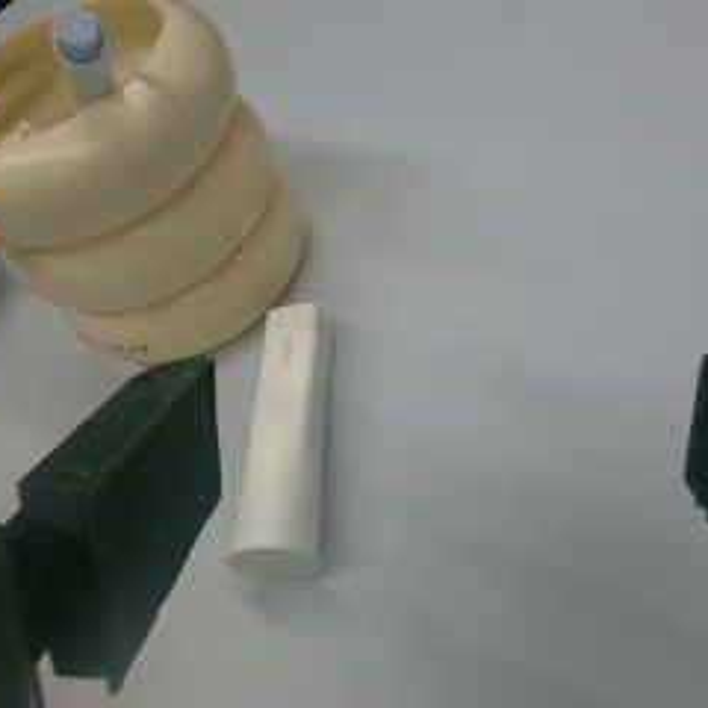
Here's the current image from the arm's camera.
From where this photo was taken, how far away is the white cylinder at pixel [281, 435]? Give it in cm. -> 19.1 centimetres.
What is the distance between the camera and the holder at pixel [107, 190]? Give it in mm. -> The camera is 177 millimetres from the holder at pixel [107, 190].
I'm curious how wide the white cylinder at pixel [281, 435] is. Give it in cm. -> That'd be about 2.2 centimetres.
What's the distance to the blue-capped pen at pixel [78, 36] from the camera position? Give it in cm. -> I'd estimate 15.4 centimetres.
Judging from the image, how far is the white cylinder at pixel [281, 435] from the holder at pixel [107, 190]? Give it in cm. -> Roughly 8.5 centimetres in a straight line.
